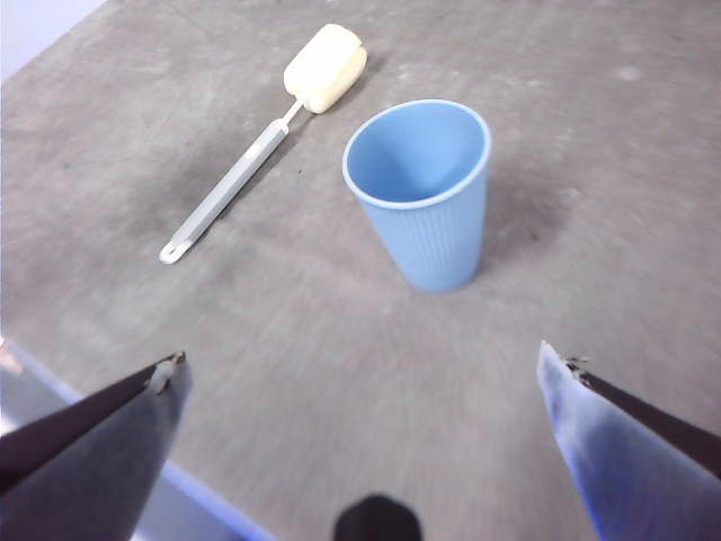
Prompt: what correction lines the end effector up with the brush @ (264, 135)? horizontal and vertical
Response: Left by 9.6 cm and up by 1.7 cm

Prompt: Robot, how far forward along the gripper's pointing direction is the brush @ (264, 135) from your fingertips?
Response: 36.6 cm

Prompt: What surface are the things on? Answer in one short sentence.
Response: They are on a worn, dull grey-brown surface.

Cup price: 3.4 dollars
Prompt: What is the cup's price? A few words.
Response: 3.4 dollars

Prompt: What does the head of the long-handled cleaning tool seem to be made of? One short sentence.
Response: It seems to be made of sponge or foam.

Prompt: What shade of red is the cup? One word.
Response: Blue

